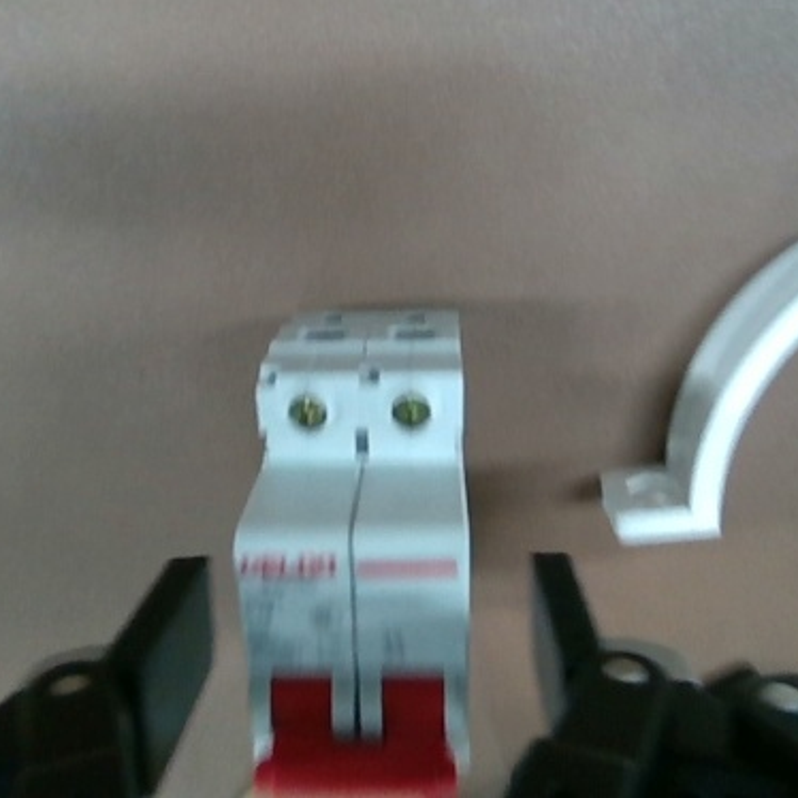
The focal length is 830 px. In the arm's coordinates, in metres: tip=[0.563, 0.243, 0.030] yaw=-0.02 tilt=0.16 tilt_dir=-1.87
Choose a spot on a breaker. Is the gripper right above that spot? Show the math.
Breaker: at (359, 553)
Where the gripper would land: (368, 589)
Error right in the picture ≈ 0.002 m
Error up in the picture ≈ 0.029 m
Picture right, in the arm's axes = (cos(yaw), sin(yaw)) = (cos(-0.02), sin(-0.02)) = (1.000, -0.020)
Picture up, in the arm's axes = (-sin(yaw), cos(yaw)) = (0.020, 1.000)
Move = error right · picture right + error up · picture up = 0.002 · (1.000, -0.020) + 0.029 · (0.020, 1.000) = (0.003, 0.029) m
Goal = tip + move = (0.563, 0.243) + (0.003, 0.029) = (0.566, 0.272) m
Distance to move = √(0.003² + 0.029²) = 0.029 m
Lined up (within 0.02 m)? 0.029 ≥ 0.02, so no
